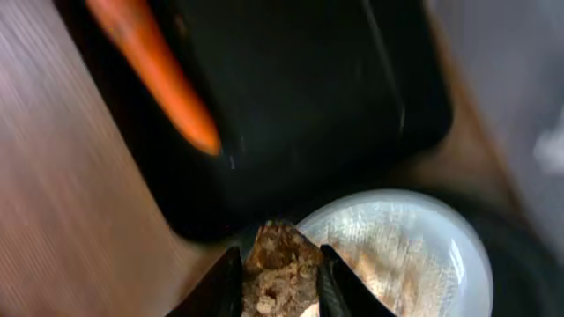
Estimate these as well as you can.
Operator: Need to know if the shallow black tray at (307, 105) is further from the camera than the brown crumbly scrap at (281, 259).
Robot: yes
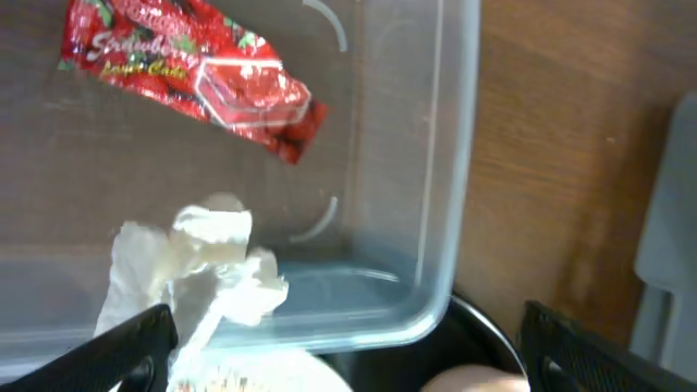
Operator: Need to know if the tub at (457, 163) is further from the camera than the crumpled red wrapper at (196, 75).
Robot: no
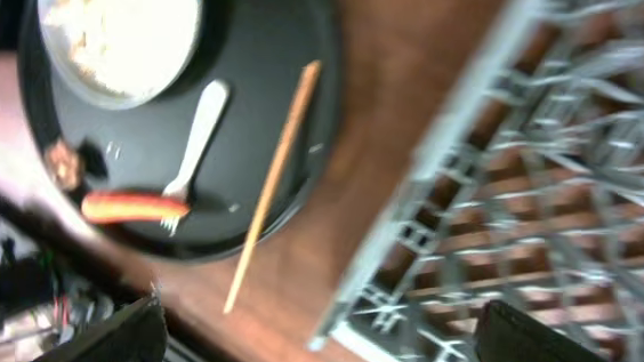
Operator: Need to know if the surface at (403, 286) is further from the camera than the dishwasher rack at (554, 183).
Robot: yes
